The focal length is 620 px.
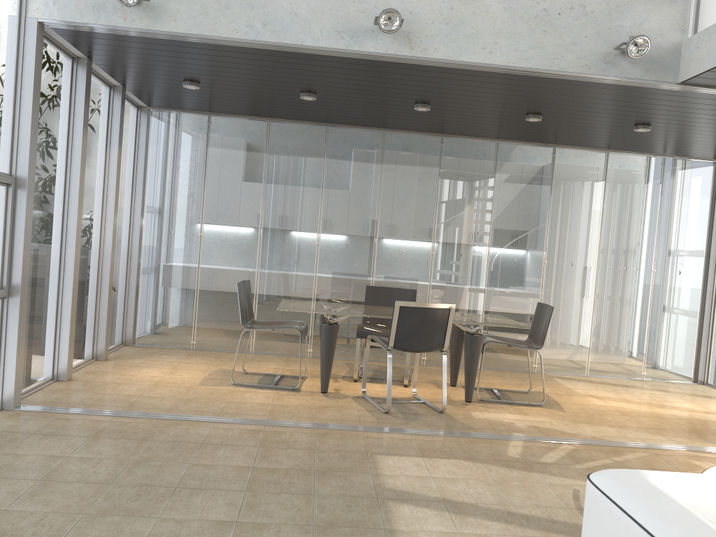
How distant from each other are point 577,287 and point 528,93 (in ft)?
10.0

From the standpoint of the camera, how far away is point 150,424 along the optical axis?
4238 mm

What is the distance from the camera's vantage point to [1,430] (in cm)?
388

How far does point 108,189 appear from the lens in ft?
19.9

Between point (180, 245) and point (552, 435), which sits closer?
point (552, 435)

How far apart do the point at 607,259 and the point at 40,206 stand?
6.03m

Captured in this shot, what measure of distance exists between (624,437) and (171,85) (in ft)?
16.4

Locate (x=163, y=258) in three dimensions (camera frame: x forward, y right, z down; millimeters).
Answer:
(7049, -2206, -115)

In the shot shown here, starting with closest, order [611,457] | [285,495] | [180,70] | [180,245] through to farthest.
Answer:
[285,495]
[611,457]
[180,70]
[180,245]

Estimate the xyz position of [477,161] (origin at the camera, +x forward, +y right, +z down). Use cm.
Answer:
(724, 140, -125)

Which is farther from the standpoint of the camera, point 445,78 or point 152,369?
point 152,369

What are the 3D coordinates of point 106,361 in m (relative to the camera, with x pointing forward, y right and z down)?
(6.14, -2.49, 0.92)

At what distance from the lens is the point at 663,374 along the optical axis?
7462mm

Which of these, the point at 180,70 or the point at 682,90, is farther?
the point at 180,70

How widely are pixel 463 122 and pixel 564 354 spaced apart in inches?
120

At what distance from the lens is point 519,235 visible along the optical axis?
7.29 metres

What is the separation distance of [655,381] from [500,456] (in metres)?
4.22

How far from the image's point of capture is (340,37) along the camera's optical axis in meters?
4.35

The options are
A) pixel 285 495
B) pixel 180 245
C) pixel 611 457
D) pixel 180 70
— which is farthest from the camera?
pixel 180 245

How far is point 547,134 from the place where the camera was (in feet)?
21.9

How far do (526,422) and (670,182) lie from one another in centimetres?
398

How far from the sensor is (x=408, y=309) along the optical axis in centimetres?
498

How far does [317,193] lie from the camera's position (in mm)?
7101
